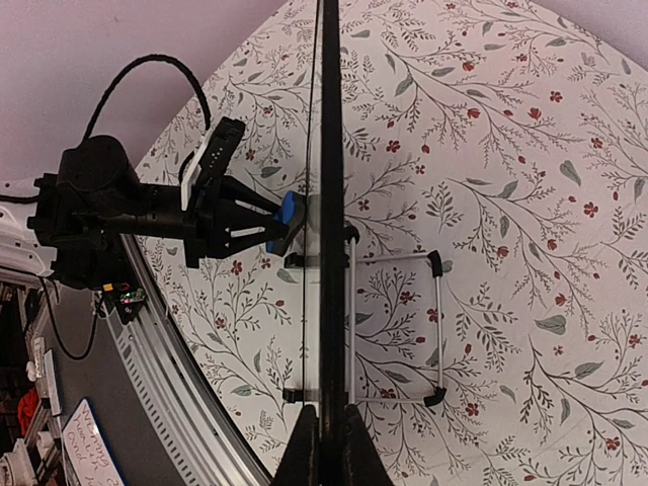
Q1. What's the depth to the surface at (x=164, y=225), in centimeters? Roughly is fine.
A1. 32

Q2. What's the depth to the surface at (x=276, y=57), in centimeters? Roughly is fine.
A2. 51

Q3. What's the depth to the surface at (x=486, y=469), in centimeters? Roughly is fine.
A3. 27

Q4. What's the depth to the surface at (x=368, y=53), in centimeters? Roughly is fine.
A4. 44

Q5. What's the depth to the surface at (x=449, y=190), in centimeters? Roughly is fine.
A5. 35

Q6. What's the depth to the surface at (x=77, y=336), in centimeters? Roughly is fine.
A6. 58

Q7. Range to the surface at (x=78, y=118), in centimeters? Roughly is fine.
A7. 51

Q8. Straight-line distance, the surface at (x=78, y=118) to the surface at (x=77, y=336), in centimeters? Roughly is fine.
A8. 44

